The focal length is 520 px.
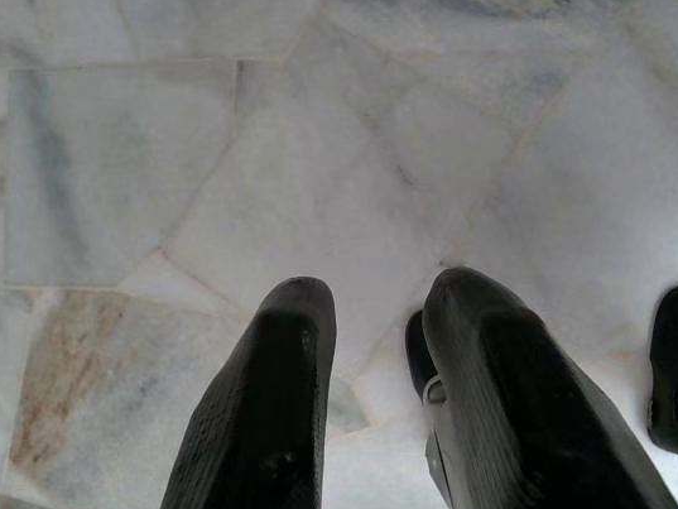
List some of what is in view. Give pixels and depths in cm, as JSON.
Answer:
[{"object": "grey marble floor", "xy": [187, 144], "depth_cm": 71.2}]

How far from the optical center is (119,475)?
2.357 ft

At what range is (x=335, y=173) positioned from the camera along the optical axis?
68.0cm

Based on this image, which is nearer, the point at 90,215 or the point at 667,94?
the point at 667,94

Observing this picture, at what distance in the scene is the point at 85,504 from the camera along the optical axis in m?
0.73

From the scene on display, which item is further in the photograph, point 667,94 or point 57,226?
point 57,226

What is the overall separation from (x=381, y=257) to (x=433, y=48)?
0.28 m

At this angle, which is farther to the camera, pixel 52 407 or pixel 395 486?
pixel 52 407

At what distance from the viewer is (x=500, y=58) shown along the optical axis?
2.143 ft

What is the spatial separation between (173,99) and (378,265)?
0.37 m

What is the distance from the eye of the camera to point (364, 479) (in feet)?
2.17

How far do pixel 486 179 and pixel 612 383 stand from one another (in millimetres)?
294

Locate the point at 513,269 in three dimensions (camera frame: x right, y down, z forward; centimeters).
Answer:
(21.9, 2.0, 64.1)

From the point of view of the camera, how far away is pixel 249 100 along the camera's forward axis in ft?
2.30

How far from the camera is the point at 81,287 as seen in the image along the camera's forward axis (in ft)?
2.41

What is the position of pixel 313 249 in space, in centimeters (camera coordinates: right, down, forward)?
(-3.3, -0.6, 68.1)

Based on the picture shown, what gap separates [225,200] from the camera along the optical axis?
0.70m

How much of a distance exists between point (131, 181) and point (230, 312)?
0.23 m
